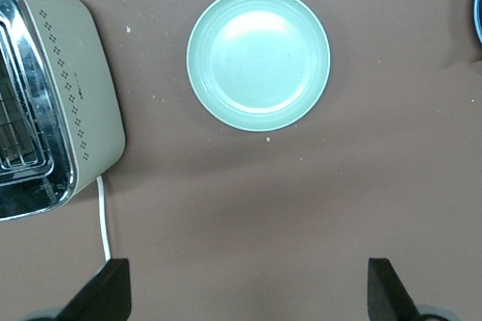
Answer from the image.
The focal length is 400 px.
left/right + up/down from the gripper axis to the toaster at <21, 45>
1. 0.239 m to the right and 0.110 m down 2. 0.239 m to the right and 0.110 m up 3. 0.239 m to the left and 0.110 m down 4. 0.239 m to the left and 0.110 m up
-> 4.
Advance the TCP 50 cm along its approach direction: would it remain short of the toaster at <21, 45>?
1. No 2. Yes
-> 1.
